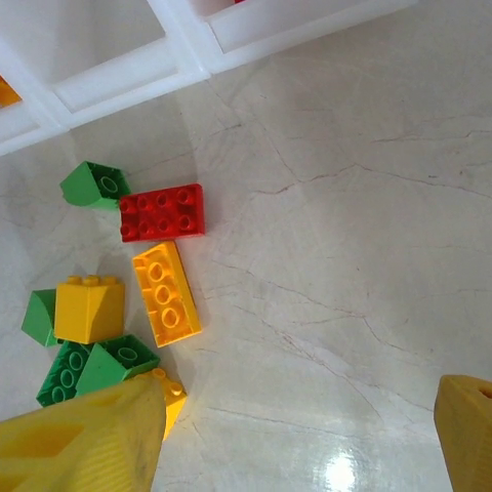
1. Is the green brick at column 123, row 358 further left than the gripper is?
Yes.
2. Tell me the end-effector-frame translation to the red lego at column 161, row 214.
Left 8.7 cm, then down 2.3 cm, then forward 17.3 cm.
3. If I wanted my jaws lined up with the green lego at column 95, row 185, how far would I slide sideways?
Left 13.3 cm.
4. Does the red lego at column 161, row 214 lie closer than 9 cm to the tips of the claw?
No.
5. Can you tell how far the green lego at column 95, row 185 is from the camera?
26.6 cm.
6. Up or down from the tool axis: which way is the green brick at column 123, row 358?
Down.
